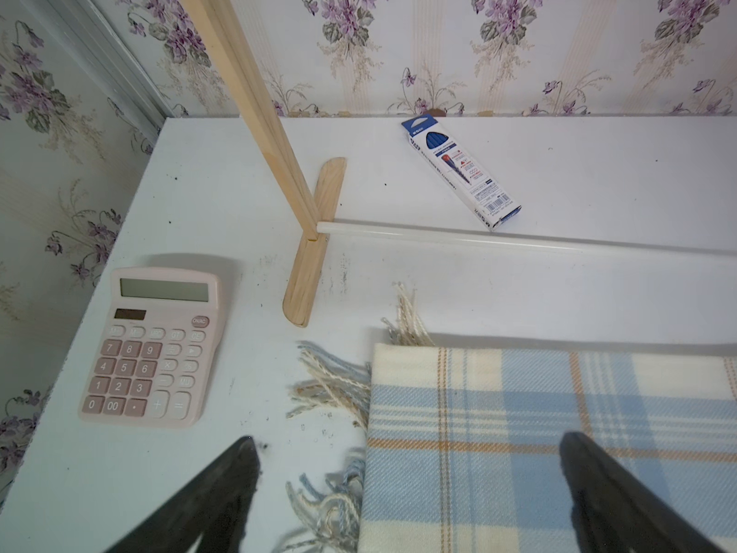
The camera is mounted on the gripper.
> How far to go forward till I'm level with the calculator @ (164, 325)? In mm, please. Leave out the unit.
206
> How far do the fingertips need to slide left or right to match up with the calculator @ (164, 325)? In mm, please.
left 260
